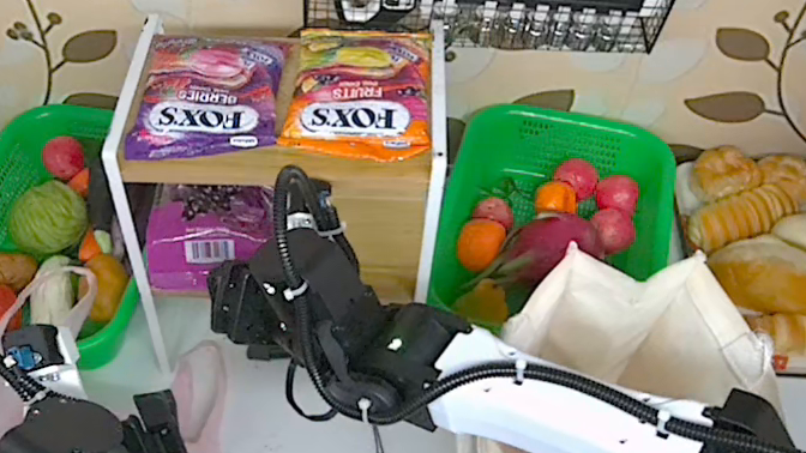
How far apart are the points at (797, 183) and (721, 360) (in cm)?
52.4
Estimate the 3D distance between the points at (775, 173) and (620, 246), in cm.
24.9
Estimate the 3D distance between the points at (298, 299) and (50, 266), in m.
0.57
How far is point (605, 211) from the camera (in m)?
1.11
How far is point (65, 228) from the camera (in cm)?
107.2
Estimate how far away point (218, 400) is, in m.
0.98
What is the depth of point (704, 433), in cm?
51.8
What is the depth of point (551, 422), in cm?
56.5
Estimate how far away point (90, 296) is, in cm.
97.8
